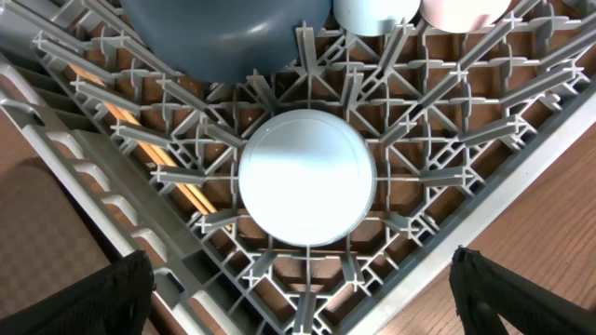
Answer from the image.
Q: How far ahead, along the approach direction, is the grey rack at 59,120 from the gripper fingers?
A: around 19.9 centimeters
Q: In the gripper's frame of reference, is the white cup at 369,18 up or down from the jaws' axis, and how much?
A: up: 7.9 centimeters
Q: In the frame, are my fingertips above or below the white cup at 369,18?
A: below
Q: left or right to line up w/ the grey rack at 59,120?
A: left
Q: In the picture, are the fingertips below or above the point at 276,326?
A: above
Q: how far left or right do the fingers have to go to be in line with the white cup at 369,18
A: right: 6.0 centimeters
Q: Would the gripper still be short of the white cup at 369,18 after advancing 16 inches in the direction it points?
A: no
